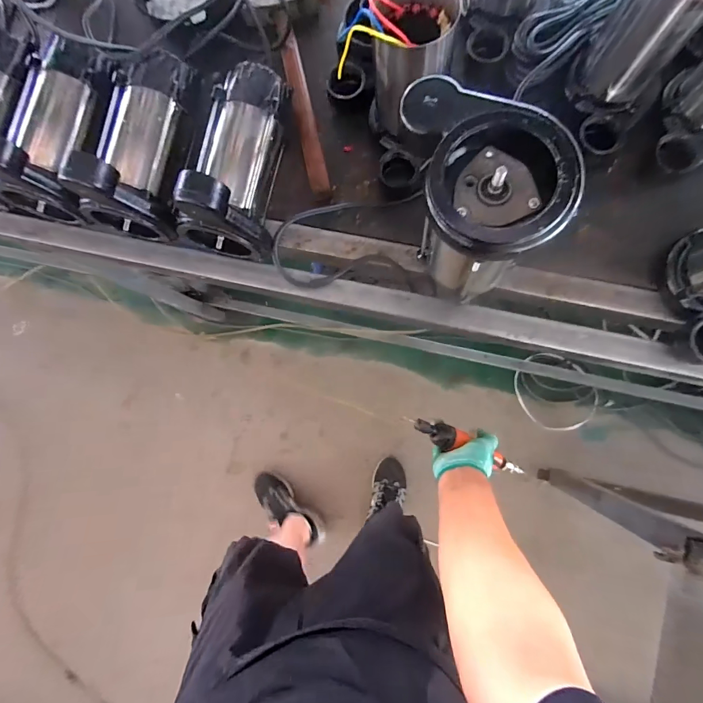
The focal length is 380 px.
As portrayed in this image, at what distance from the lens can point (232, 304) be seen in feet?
3.997

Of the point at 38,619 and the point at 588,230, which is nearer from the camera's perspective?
the point at 588,230

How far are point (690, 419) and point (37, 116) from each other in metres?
1.690

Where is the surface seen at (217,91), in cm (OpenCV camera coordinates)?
(-16.9, -32.8, 48.4)

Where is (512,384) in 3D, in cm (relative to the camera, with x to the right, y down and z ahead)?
(52.6, 10.6, 125.5)

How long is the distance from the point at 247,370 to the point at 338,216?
2.879ft

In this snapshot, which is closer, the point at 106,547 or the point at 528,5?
the point at 528,5

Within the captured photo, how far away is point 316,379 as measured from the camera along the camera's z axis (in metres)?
1.293

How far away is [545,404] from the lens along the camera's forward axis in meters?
1.246

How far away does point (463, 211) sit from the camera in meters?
0.317

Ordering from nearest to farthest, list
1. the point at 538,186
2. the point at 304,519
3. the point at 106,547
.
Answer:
1. the point at 538,186
2. the point at 304,519
3. the point at 106,547

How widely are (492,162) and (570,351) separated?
11.98 inches

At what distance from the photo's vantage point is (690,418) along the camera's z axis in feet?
3.879

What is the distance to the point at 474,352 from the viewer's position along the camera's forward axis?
43.51 inches

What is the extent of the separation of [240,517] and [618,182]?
4.588ft

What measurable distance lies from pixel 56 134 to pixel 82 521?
4.804 feet

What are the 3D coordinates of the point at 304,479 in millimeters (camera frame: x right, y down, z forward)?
(-159, 428, 1283)

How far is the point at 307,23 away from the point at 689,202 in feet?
1.988

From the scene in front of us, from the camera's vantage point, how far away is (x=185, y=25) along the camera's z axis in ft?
1.778

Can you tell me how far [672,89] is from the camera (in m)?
0.500

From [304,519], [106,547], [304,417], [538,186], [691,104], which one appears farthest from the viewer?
[106,547]

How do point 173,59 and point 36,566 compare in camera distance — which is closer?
point 173,59

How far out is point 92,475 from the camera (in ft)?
4.810
